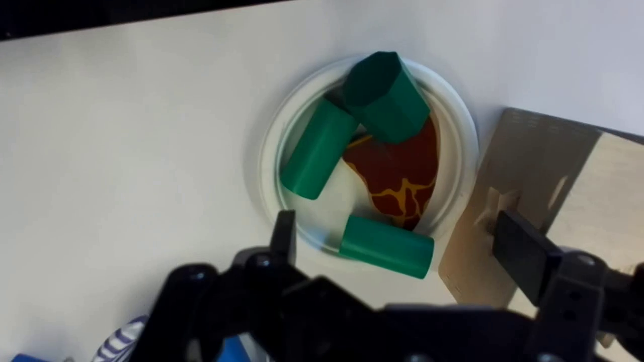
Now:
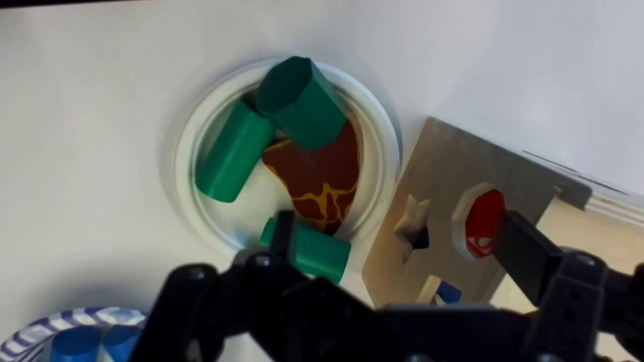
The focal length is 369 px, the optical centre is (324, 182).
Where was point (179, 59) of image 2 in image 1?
[265, 62]
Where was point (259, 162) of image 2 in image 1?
[341, 159]
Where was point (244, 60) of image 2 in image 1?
[325, 60]
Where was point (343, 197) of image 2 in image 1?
[422, 192]
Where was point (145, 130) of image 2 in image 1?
[232, 133]
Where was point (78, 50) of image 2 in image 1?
[174, 59]
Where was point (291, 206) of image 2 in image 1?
[369, 203]
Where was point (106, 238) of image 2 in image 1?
[194, 238]
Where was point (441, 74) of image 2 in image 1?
[518, 63]
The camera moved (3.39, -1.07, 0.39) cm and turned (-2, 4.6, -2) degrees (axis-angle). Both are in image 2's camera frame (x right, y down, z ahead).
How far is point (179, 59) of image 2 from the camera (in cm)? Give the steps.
In image 1: (265, 62)
Lens distortion: small
Without the rotation = (265, 62) rotated by (2, -4.6, 2) degrees = (238, 43)
Disparity in x = 238 - 179 = 59 px
Pixels from centre = 238 - 324 = -86 px
Depth = (focal length * move right - pixels from centre * move ahead) / disparity = (369 * 3.39 - (-86) * 0.39) / 59 = (1250.91 - (-33.54)) / 59 = 1284.45 / 59 = 21.8 cm
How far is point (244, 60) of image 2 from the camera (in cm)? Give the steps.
In image 1: (325, 60)
Lens distortion: small
Without the rotation = (325, 60) rotated by (2, -4.6, 2) degrees = (300, 45)
Disparity in x = 300 - 244 = 56 px
Pixels from centre = 300 - 324 = -24 px
Depth = (focal length * move right - pixels from centre * move ahead) / disparity = (369 * 3.39 - (-24) * 0.39) / 56 = (1250.91 - (-9.36)) / 56 = 1260.27 / 56 = 22.5 cm
